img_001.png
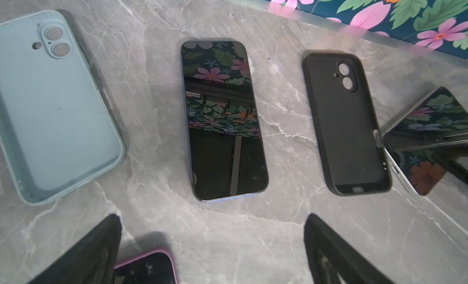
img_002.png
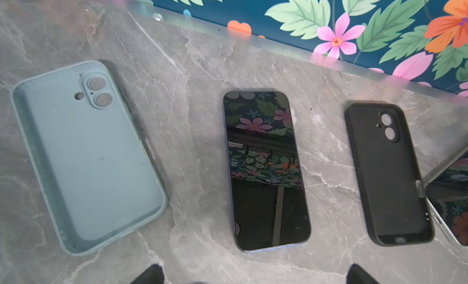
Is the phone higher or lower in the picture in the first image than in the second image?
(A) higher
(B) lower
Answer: A
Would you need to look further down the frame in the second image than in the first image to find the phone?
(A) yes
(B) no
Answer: A
